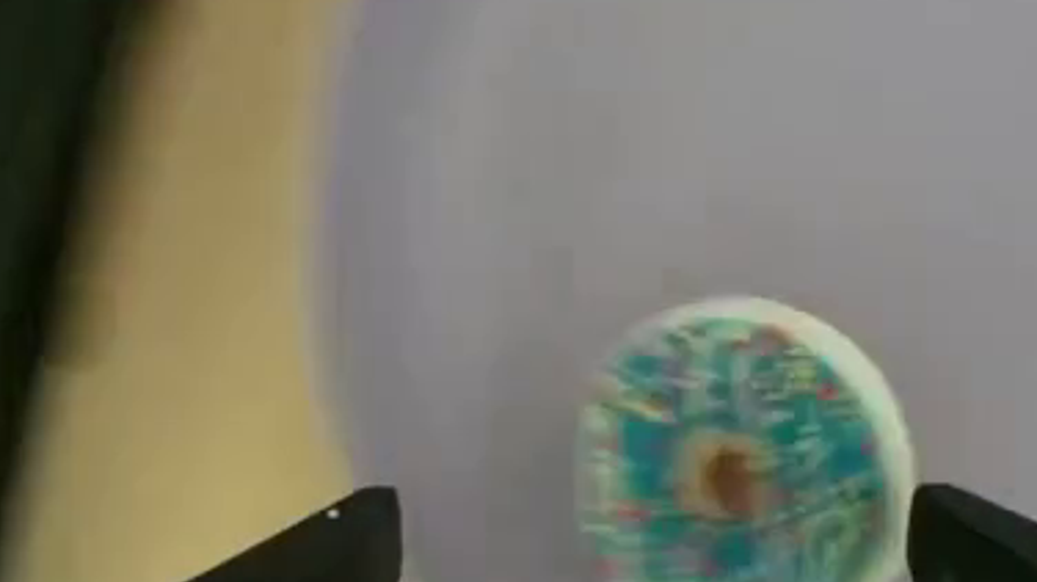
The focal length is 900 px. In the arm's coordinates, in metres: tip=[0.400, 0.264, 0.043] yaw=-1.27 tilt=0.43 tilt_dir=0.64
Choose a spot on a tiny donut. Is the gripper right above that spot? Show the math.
Tiny donut: pixel (740, 478)
Spot straight below the gripper: (670, 521)
Gap right in the picture ≈ 0.009 m
Gap up in the picture ≈ 0.007 m
Picture right, in the arm's axes = (cos(yaw), sin(yaw)) = (cos(-1.27), sin(-1.27)) = (0.296, -0.955)
Picture up, in the arm's axes = (-sin(yaw), cos(yaw)) = (0.955, 0.296)
Move = gap right × picture right + gap up × picture up = 0.009 × (0.296, -0.955) + 0.007 × (0.955, 0.296) = (0.009, -0.007) m
Target = tip + move = (0.400, 0.264) + (0.009, -0.007) = (0.409, 0.257) m
Distance to move = √(0.009² + (-0.007)²) = 0.011 m
Lined up (within 0.02 m)? 0.011 < 0.02, so yes
